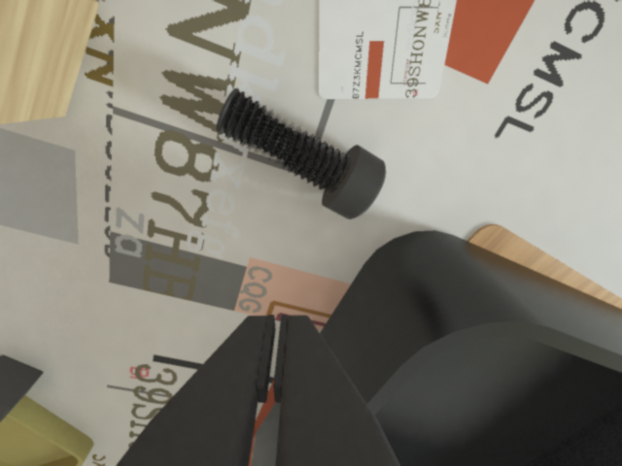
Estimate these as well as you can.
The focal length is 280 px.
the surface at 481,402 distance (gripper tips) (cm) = 23
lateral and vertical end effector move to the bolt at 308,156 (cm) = 1 right, 4 up
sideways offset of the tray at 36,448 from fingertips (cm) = 23 left
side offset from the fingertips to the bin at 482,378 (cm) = 14 right
